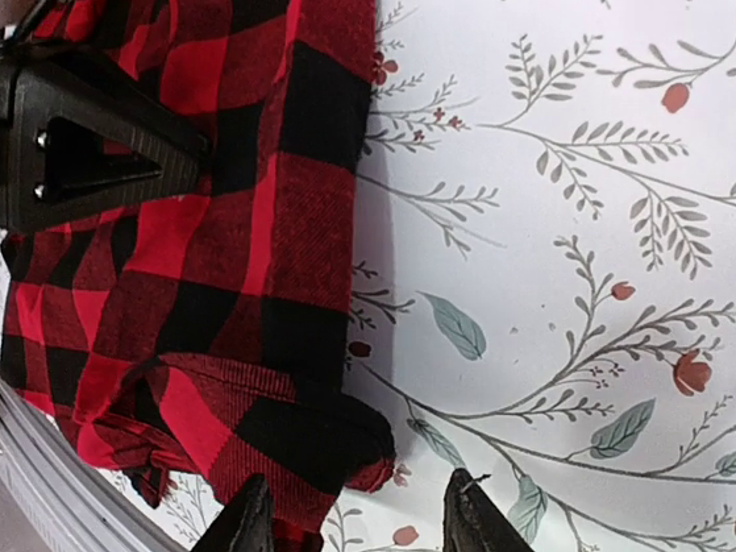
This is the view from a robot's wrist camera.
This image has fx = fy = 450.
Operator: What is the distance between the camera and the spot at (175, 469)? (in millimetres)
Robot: Along the camera's viewing axis, the spot at (175, 469) is 186 mm out.
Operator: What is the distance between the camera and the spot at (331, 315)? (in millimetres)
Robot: Along the camera's viewing axis, the spot at (331, 315) is 126 mm out.
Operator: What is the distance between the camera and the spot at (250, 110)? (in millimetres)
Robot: Along the camera's viewing axis, the spot at (250, 110) is 168 mm out.
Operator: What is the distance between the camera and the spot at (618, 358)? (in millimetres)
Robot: Along the camera's viewing axis, the spot at (618, 358) is 113 mm out.
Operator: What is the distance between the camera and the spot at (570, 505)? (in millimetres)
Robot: Along the camera's viewing axis, the spot at (570, 505) is 117 mm out.
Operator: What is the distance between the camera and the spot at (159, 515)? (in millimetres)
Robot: Along the camera's viewing axis, the spot at (159, 515) is 206 mm out.
